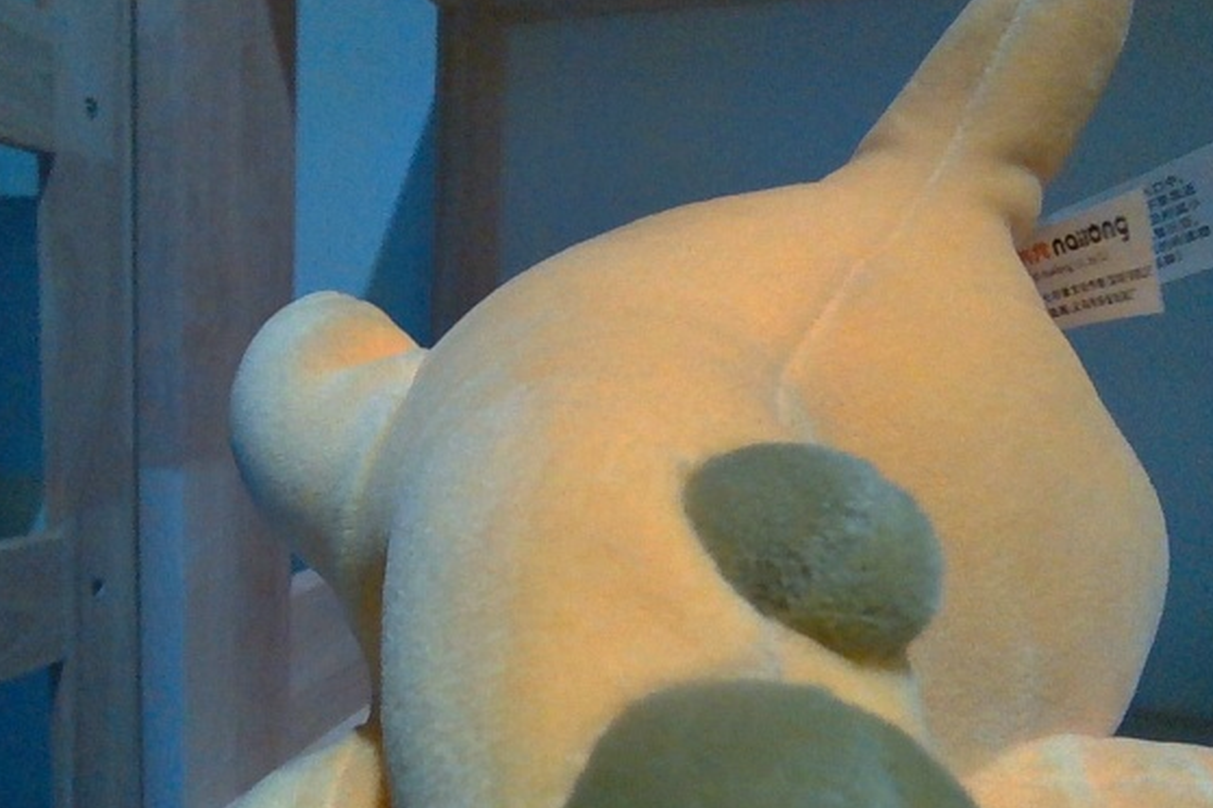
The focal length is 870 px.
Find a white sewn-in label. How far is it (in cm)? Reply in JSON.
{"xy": [1120, 242], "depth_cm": 16.3}
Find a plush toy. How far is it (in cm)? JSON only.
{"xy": [748, 598], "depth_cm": 6.7}
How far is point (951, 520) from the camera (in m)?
0.108
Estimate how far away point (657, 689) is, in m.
0.062
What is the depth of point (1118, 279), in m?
0.163
